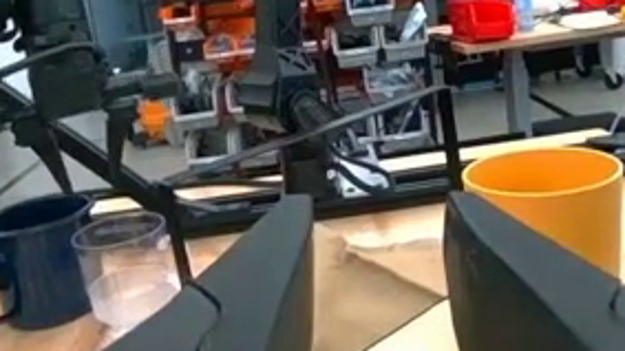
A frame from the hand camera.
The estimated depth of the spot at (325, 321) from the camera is 50 centimetres.
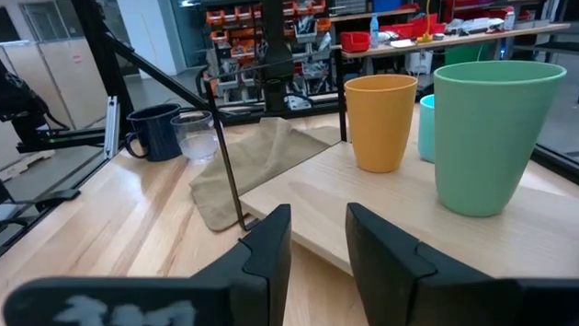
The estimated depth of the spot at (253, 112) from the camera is 73 centimetres.
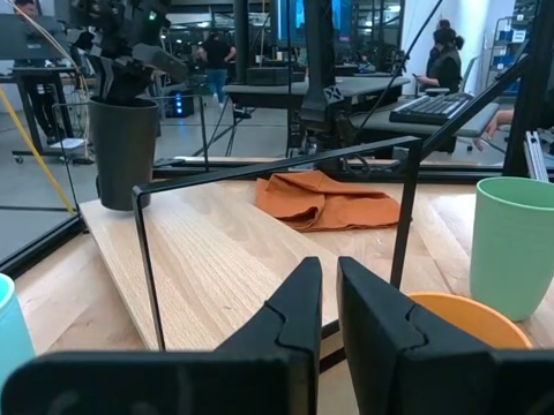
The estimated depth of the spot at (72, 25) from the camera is 43 centimetres.
